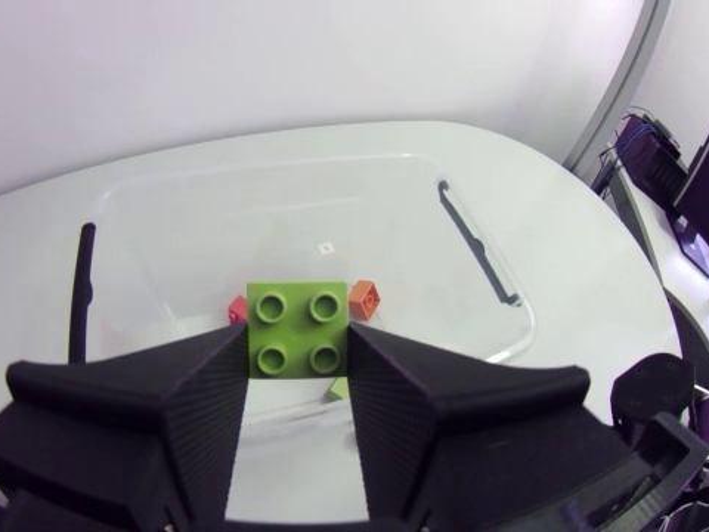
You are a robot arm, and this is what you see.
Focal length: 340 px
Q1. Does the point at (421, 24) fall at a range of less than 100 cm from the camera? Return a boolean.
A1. True

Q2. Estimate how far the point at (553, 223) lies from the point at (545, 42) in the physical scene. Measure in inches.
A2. Approximately 20.0 in.

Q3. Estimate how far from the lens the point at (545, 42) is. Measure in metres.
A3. Approximately 0.633 m.

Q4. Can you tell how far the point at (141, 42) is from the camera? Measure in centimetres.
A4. Approximately 31.0 cm.

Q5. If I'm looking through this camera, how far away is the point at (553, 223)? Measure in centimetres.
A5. Approximately 58.5 cm.

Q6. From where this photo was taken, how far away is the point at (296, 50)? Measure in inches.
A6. Approximately 17.4 in.

